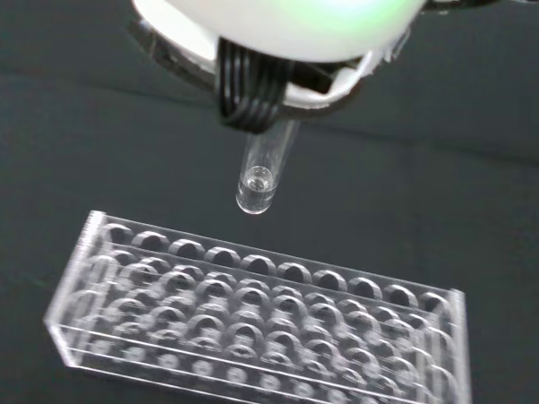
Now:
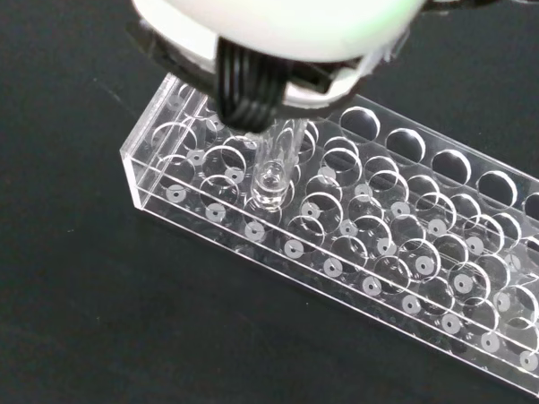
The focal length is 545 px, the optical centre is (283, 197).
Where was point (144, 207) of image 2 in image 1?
[78, 364]
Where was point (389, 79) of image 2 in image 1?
[255, 222]
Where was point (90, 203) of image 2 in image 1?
[32, 372]
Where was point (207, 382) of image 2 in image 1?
out of view
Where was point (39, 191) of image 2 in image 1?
out of view
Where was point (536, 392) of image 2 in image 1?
out of view
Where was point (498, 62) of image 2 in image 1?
[332, 192]
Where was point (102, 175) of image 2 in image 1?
[38, 347]
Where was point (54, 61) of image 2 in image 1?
out of view
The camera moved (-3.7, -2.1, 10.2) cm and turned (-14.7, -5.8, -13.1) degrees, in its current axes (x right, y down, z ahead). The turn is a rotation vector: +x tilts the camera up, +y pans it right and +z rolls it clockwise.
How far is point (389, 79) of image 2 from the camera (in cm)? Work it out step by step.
In image 1: (255, 222)
Lens distortion: small
With the camera's turn undone = (255, 222) rotated by (14.7, 5.8, 13.1) degrees = (321, 81)
Parallax in x = 321 - 389 = -68 px
Pixels from centre = 321 - 283 = 38 px
Depth = (focal length · move right - pixels from centre · move ahead) / parallax = (545 · (-3.7) - 38 · 10.2) / (-68) = (-2016.5 - 387.6) / (-68) = -2404.1 / (-68) = 35.4 cm
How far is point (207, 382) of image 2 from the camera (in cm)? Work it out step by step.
In image 1: out of view, so can't triangulate
Depth by eye ≈ 27.3 cm
